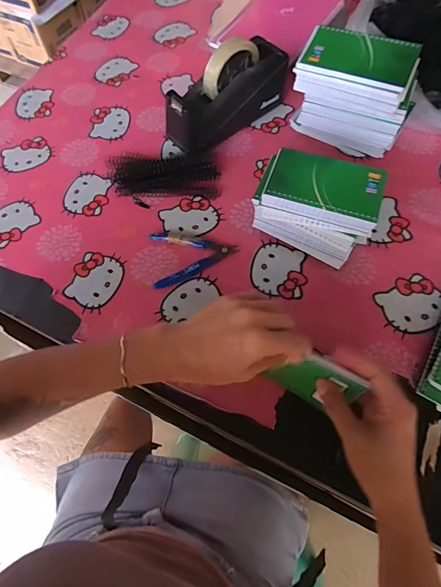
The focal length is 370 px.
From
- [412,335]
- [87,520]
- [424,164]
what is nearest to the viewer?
[412,335]

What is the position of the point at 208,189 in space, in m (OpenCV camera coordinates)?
(-0.019, -0.162, 0.562)

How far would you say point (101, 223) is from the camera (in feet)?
1.787

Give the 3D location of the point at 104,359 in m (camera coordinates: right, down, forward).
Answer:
(-0.113, 0.064, 0.359)

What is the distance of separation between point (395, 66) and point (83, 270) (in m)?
0.481

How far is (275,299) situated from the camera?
494mm

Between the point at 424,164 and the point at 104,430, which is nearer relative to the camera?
the point at 424,164

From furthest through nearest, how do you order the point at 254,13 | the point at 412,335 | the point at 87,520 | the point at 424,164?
the point at 254,13
the point at 424,164
the point at 87,520
the point at 412,335

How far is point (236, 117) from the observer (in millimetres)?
580

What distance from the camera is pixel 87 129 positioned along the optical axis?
627 mm

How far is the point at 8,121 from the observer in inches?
25.25

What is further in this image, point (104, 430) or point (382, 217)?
point (104, 430)

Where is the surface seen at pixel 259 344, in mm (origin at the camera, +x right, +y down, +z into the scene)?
(34, 44, 336)

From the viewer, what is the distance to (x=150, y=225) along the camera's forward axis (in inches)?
21.25

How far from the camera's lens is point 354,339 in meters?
0.475

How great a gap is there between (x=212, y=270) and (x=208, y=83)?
11.27 inches

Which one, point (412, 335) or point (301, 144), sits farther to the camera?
point (301, 144)

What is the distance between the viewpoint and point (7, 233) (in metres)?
0.539

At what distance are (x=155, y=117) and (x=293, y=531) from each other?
69.6cm

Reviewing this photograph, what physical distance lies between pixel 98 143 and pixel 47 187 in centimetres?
11.9

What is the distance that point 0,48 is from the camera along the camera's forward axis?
1.970 meters

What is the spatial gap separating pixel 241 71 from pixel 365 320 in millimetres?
408

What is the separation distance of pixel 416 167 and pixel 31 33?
2.107 meters
